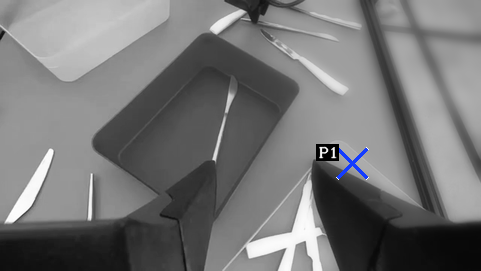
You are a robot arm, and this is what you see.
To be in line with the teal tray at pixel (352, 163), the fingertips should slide sixteen centimetres to the right.
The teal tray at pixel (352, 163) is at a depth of thirty-seven centimetres.
